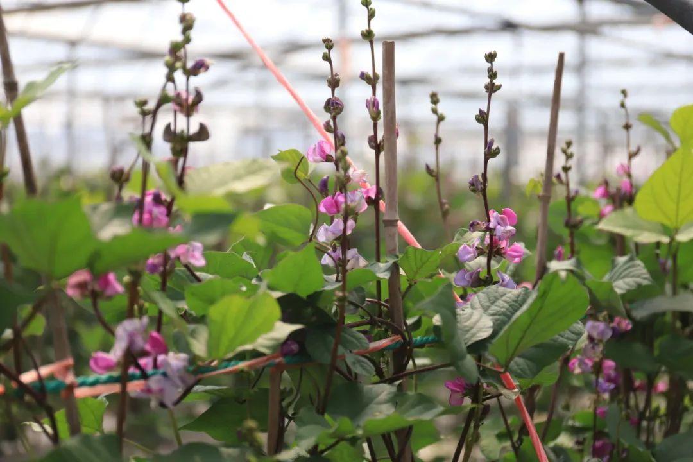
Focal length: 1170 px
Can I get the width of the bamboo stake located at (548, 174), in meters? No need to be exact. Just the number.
0.01

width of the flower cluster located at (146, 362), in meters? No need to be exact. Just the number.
0.06

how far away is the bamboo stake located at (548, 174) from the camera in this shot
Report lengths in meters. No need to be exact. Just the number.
1.45

